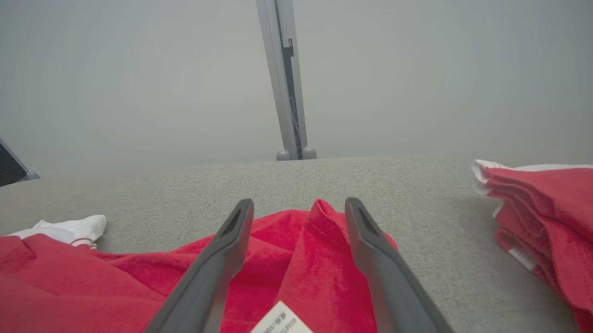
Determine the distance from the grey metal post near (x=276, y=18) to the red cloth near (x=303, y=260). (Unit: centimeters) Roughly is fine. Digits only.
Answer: 53
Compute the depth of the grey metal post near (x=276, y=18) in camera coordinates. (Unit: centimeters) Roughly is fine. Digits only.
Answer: 48
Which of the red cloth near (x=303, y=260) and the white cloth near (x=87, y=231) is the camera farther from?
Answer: white cloth
